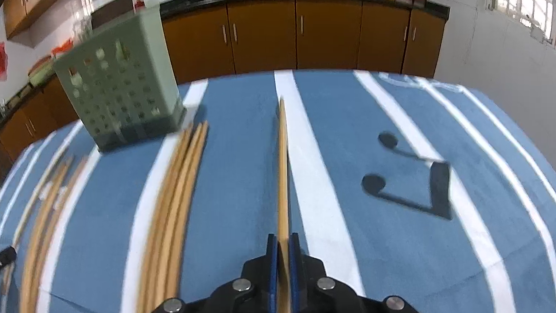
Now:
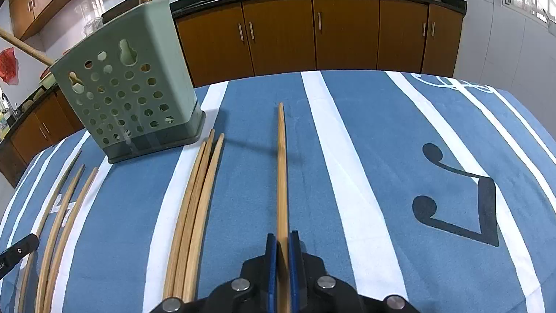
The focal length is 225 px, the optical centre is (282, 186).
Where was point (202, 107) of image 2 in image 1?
[184, 102]
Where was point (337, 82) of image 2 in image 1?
[306, 81]
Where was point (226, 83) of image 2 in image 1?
[206, 81]
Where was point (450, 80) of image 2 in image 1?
[418, 79]
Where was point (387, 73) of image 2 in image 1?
[354, 73]
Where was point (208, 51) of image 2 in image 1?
[192, 52]
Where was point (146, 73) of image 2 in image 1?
[137, 70]
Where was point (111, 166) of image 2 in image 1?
[100, 153]
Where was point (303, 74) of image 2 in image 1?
[275, 74]
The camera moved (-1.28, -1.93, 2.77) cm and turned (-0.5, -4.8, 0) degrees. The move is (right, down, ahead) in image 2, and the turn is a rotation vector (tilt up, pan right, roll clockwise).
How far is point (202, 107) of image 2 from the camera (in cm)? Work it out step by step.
In image 1: (184, 102)
Lens distortion: too large to triangulate
Estimated depth ≈ 25.8 cm
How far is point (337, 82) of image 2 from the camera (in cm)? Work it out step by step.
In image 1: (306, 81)
Lens distortion: too large to triangulate
Estimated depth ≈ 27.0 cm
